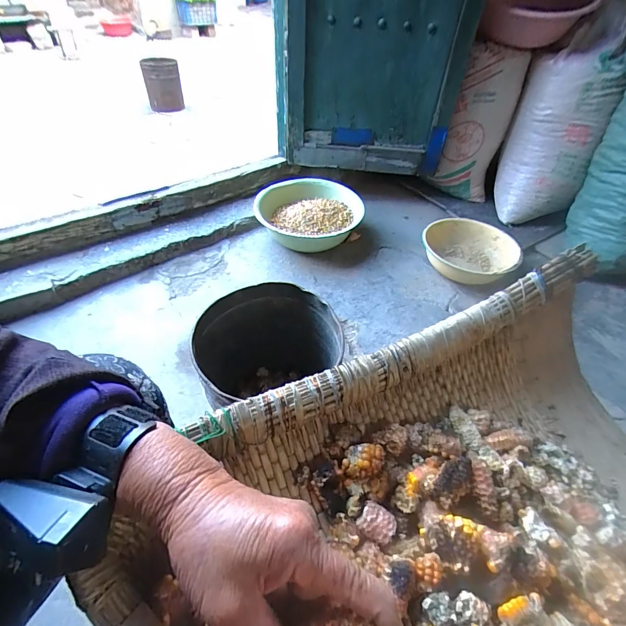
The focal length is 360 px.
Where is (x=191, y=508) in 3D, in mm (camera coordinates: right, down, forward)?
(-67, 108, 197)

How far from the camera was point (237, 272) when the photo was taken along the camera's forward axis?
1.074 metres

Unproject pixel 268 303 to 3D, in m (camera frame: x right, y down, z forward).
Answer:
(-0.083, -0.017, 0.666)

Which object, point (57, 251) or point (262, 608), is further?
point (57, 251)

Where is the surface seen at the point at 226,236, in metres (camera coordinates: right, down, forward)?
(-0.282, -0.249, 1.169)

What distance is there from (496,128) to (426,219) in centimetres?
35.6

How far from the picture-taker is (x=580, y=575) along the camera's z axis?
0.942 feet

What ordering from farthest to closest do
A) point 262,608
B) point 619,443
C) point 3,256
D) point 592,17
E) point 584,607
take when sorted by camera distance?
point 592,17, point 3,256, point 619,443, point 584,607, point 262,608

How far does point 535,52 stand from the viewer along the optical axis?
1.085m

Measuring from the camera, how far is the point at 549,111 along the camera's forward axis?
1.103 metres

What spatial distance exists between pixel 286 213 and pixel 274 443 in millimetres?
959

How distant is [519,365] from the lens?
43.4 cm

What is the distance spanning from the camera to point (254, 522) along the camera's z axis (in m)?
0.189

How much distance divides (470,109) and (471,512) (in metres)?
1.240

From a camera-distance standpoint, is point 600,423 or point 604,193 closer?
point 600,423

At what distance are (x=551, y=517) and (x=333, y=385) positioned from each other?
230 mm

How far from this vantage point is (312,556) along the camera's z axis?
0.592 feet

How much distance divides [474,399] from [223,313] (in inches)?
16.36

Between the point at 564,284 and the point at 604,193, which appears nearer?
the point at 564,284

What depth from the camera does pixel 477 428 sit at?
0.379 metres

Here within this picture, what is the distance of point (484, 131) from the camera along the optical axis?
1194mm

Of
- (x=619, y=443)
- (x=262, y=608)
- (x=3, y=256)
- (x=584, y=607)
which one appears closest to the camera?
(x=262, y=608)

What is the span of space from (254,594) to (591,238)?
129.2cm
